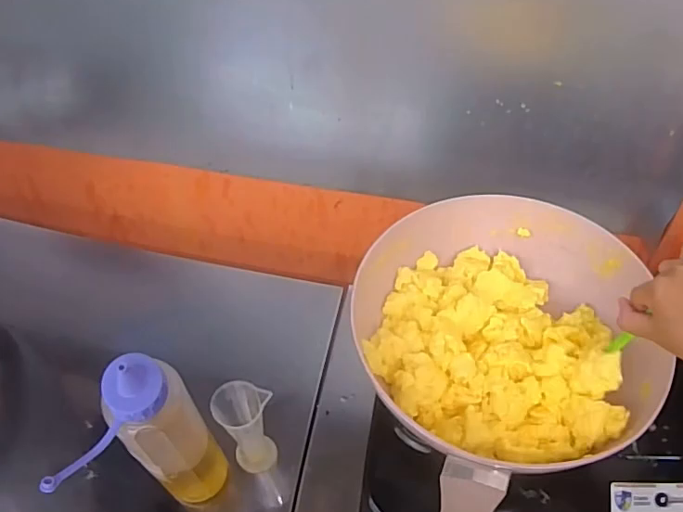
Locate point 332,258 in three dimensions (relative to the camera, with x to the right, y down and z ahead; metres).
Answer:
(-0.016, 0.004, 0.990)

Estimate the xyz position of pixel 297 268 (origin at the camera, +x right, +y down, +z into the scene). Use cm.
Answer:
(-8.0, 2.2, 103.8)

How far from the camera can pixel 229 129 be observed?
0.830m

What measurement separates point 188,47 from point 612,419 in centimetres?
67.8

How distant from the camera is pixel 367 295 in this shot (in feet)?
1.790

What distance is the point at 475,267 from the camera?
0.600 meters

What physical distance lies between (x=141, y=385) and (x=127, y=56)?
507 millimetres

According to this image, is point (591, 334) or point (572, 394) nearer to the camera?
point (572, 394)

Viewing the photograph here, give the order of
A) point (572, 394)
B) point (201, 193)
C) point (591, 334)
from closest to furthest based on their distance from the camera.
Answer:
point (572, 394), point (591, 334), point (201, 193)

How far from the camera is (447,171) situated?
81.5 centimetres

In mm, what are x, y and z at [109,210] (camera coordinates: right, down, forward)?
(-459, -82, 1057)

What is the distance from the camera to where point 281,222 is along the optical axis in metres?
0.953

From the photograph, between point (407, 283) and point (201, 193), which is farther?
point (201, 193)

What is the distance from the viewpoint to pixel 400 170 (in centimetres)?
84.4

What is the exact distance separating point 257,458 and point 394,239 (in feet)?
1.000

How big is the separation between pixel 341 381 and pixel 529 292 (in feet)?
0.866

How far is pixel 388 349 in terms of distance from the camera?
0.525 m

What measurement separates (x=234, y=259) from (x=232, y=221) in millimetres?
103

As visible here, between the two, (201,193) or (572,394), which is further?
(201,193)

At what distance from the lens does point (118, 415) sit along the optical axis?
0.457 meters

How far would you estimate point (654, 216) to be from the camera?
0.761m

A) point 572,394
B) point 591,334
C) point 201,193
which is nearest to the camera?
point 572,394

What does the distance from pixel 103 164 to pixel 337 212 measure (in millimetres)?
436
